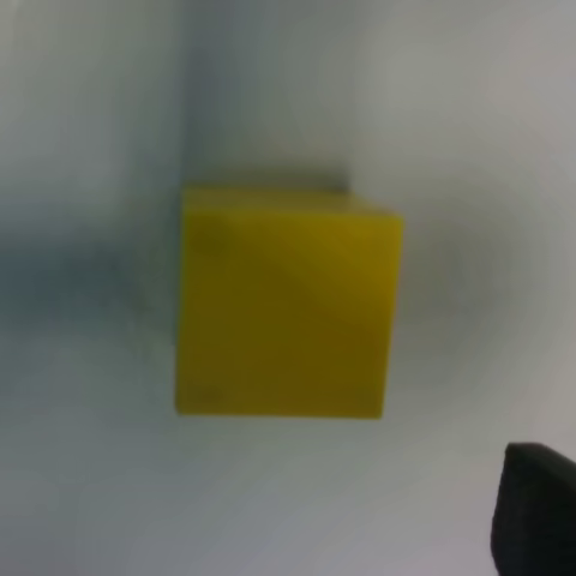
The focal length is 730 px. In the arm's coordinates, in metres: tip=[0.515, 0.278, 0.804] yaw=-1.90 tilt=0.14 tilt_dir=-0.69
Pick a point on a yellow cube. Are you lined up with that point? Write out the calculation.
Yellow cube: pixel (288, 315)
Spot straight below the gripper: (221, 431)
Error right in the image ≈ 0.012 m
Error up in the image ≈ 0.023 m
Image right, in the arm's axes = (cos(yaw), sin(yaw)) = (cos(-1.90), sin(-1.90)) = (-0.323, -0.946)
Image up, in the arm's axes = (-sin(yaw), cos(yaw)) = (0.946, -0.323)
Move = error right × image right + error up × image up = 0.012 × (-0.323, -0.946) + 0.023 × (0.946, -0.323) = (0.018, -0.019) m
New position = tip + move = (0.515, 0.278) + (0.018, -0.019) = (0.533, 0.259) m
Distance to move = √(0.018² + (-0.019)²) = 0.026 m
Lined up (within 0.02 m)? 0.026 ≥ 0.02, so no
